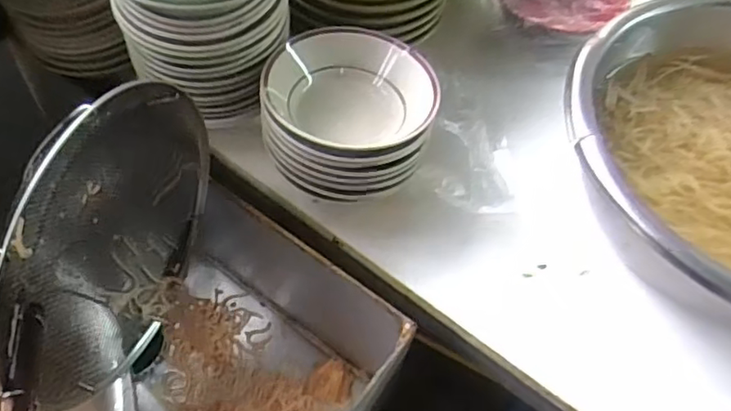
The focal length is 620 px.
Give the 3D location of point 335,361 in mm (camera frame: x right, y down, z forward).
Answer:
(-38, 191, 748)

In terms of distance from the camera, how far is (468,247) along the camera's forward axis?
670mm

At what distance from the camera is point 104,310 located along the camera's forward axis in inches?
22.69

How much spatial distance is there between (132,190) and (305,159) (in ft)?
0.570

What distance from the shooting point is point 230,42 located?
57.7cm

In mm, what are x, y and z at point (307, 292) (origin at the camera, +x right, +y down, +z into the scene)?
(-75, 109, 772)

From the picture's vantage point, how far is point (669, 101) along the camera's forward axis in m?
0.715

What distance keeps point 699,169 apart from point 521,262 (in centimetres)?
20.1

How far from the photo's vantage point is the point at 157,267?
626 mm

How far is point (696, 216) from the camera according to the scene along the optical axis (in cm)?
66.5

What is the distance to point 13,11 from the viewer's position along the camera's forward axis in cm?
60.2

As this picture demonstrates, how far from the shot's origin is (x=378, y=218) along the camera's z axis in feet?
2.187

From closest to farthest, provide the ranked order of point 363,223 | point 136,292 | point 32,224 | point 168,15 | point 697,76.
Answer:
1. point 32,224
2. point 168,15
3. point 136,292
4. point 363,223
5. point 697,76

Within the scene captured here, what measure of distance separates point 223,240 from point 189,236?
171mm

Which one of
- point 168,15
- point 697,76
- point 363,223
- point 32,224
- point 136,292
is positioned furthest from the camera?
point 697,76

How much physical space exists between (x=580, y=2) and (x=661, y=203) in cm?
33.0

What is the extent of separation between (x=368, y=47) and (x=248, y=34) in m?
0.138

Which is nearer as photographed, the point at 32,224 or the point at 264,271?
the point at 32,224

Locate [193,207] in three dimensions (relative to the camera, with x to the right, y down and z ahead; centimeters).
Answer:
(-18.3, 0.3, 64.0)

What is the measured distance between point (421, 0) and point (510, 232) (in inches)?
10.33

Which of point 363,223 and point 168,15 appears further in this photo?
point 363,223

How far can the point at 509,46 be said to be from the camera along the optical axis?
80.9cm
